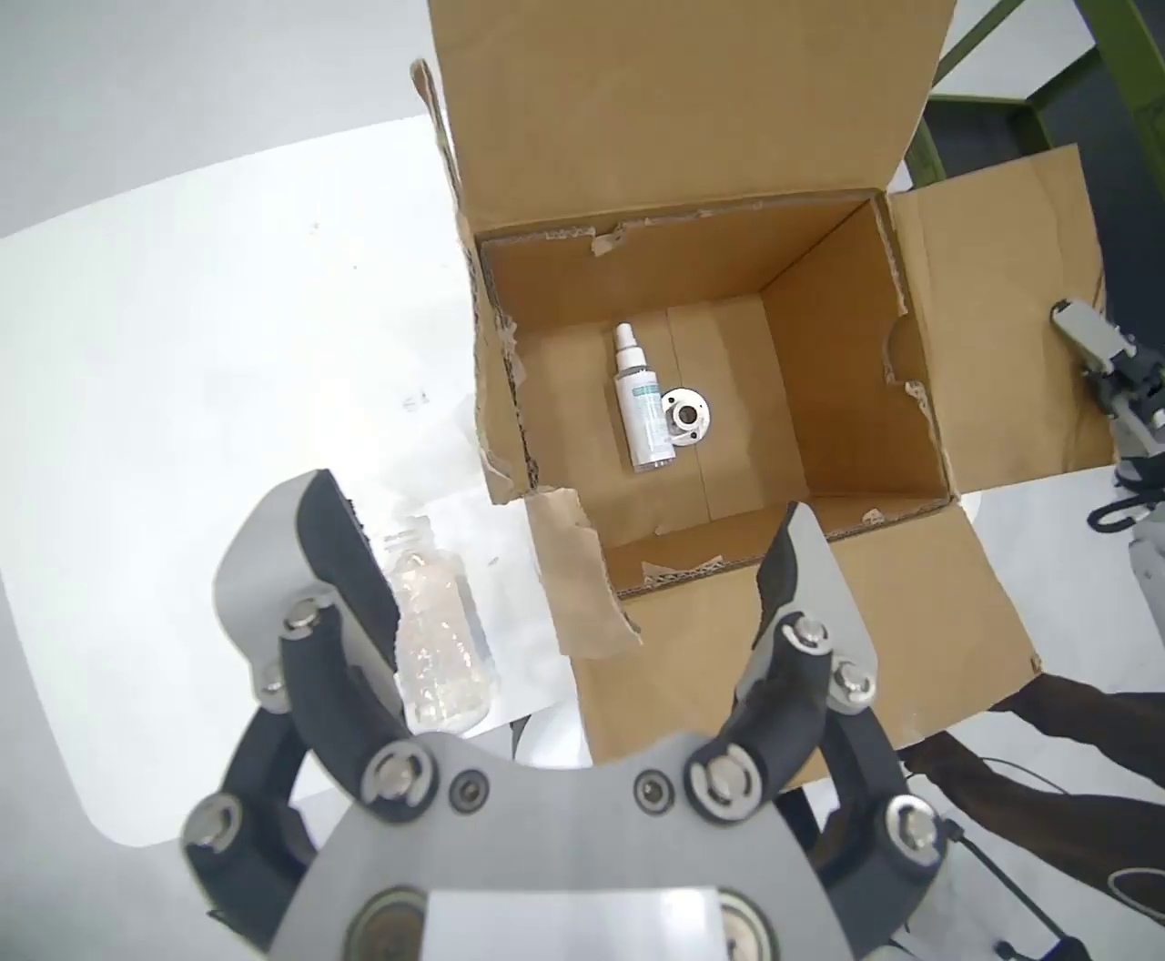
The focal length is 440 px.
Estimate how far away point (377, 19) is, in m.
1.017
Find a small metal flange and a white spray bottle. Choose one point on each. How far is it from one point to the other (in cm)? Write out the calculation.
Small metal flange: at (685, 415), depth ≈ 42.0 cm
White spray bottle: at (643, 400), depth ≈ 39.0 cm
Difference across the image ≈ 4.7 cm
Depth difference = 42.0 − 39.0 = 3.0 cm
Total distance = √(difference across the image² + depth difference²) = √(4.7² + 3.0²) = 5.6 cm
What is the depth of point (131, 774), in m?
0.355
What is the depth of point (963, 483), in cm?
30.2
